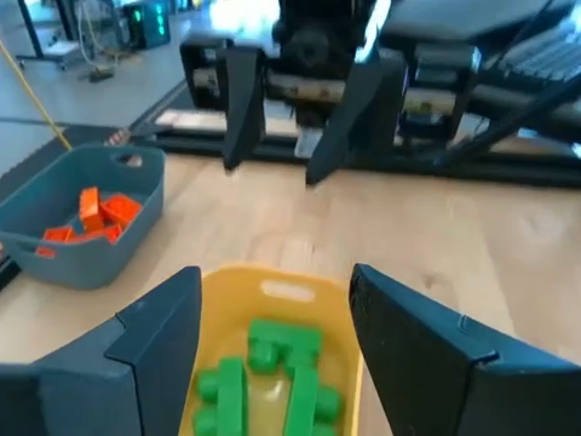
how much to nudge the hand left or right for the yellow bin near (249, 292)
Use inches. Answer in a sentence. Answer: The horizontal offset in the image from the tool tip to the yellow bin is 0.1in to the left.
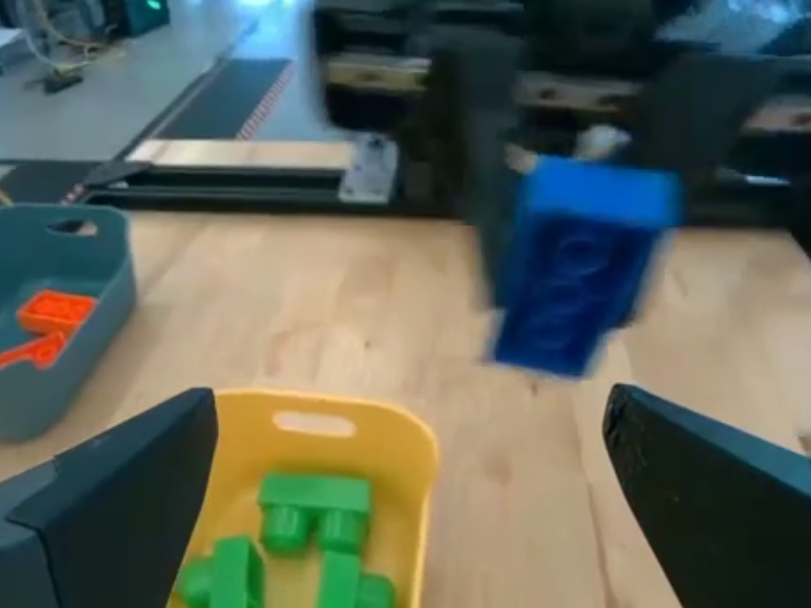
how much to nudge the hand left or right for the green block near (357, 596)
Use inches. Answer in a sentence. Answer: The horizontal offset in the image from the tool tip to the green block near (357, 596) is 0.5in to the left.
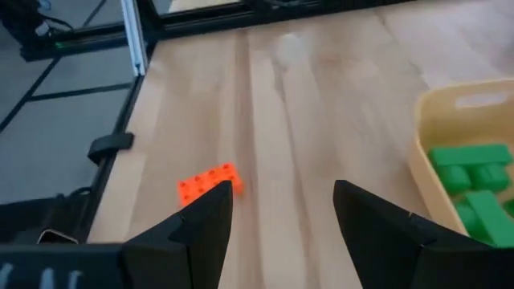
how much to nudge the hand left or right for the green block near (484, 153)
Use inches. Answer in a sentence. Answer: The horizontal offset in the image from the tool tip to the green block near (484, 153) is 7.4in to the right.
